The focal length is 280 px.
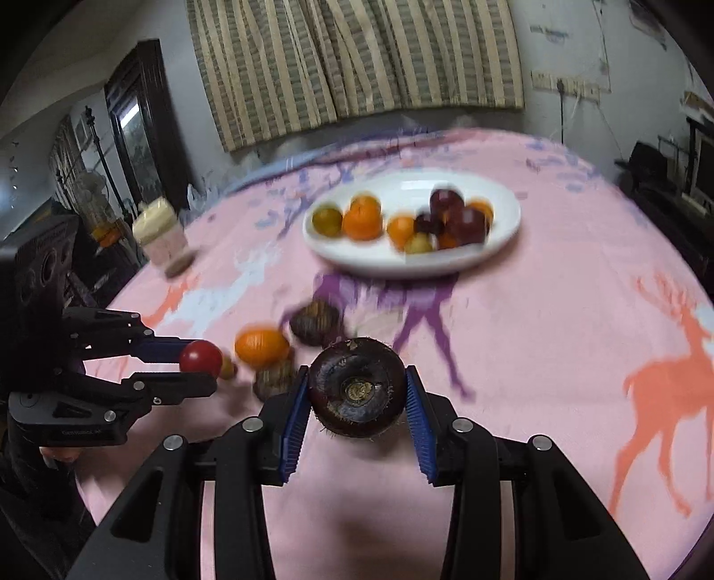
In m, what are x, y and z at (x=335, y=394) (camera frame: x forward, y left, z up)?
(0.105, 0.009, -0.036)

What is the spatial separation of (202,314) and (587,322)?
0.382 metres

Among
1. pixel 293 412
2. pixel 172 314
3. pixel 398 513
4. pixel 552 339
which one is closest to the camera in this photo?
pixel 293 412

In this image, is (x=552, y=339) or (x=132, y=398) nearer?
(x=132, y=398)

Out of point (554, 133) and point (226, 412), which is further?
point (554, 133)

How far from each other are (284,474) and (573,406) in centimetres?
16.4

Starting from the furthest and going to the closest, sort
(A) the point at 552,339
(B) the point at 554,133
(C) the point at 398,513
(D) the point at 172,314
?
1. (B) the point at 554,133
2. (D) the point at 172,314
3. (A) the point at 552,339
4. (C) the point at 398,513

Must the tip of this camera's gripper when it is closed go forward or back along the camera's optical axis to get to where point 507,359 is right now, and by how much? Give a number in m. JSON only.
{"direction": "forward", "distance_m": 0.036}

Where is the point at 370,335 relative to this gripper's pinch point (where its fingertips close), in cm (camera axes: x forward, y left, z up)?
(8.3, -0.8, 1.3)

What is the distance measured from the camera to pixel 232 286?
313 mm

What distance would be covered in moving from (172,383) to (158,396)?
0.012 meters

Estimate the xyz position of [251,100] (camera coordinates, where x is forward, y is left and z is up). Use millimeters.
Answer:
(963, 510, 965)

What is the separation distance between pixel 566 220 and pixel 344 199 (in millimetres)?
307

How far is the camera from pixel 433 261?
0.209 metres

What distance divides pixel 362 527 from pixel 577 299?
230mm

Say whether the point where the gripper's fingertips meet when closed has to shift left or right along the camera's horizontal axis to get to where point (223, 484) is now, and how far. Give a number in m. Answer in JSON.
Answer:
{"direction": "left", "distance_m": 0.035}

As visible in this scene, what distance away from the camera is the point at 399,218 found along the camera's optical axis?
10.14 inches

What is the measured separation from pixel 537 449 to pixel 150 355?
0.215m

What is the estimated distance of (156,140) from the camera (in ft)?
3.440

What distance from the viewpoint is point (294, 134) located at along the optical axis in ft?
3.707

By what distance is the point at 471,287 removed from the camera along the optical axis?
8.81 inches

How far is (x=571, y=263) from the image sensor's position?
0.686ft

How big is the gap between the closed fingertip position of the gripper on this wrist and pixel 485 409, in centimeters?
8.1

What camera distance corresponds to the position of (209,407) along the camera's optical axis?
18.8 centimetres

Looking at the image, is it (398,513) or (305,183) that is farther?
(305,183)

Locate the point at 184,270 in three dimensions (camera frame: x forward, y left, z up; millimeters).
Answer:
(389, 289, 57)

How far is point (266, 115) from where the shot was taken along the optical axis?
1043mm
